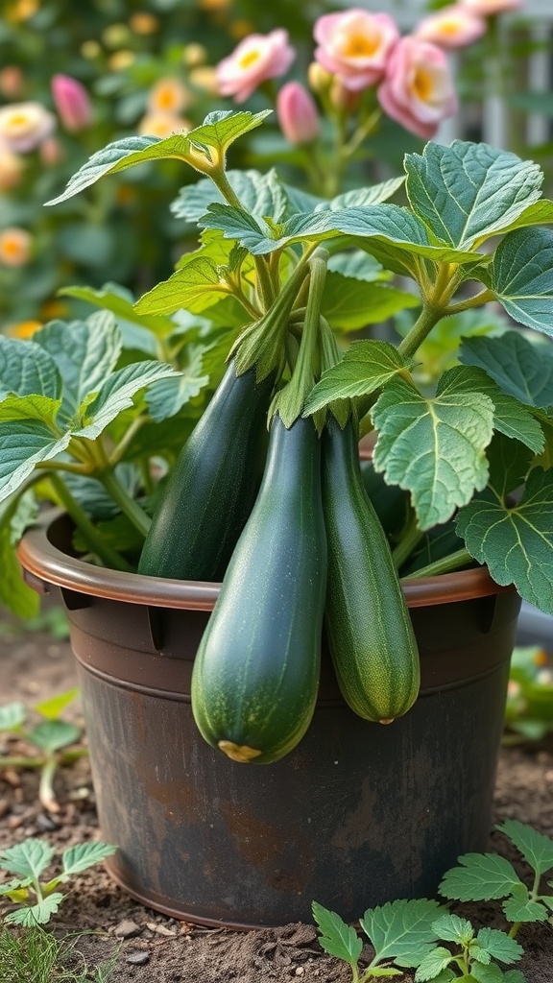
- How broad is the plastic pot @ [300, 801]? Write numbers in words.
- Thirty-one centimetres.
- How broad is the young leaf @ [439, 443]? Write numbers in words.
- Ten centimetres.
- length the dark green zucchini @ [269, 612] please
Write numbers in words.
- Twenty-three centimetres.
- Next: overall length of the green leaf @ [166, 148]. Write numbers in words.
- Seventeen centimetres.
